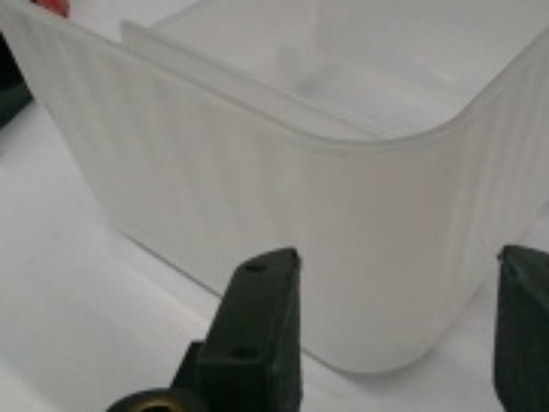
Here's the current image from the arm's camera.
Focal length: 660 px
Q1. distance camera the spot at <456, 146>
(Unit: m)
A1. 0.122 m

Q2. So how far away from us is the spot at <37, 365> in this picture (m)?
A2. 0.200 m

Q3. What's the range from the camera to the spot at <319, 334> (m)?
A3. 0.175 m

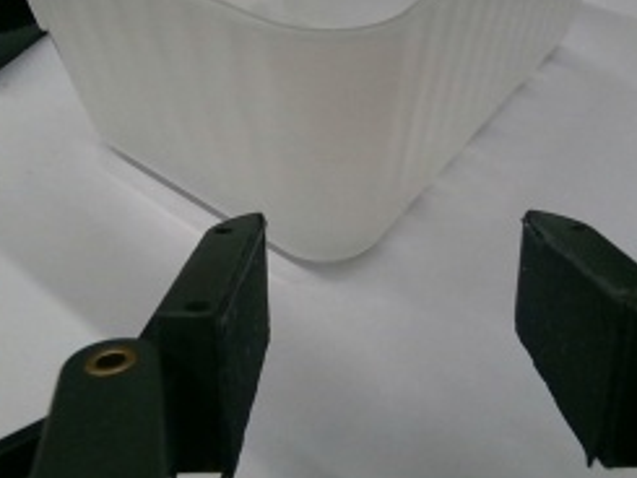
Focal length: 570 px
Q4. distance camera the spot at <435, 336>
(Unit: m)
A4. 0.176 m

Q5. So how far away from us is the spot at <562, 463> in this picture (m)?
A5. 0.150 m

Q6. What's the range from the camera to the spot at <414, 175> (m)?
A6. 0.189 m

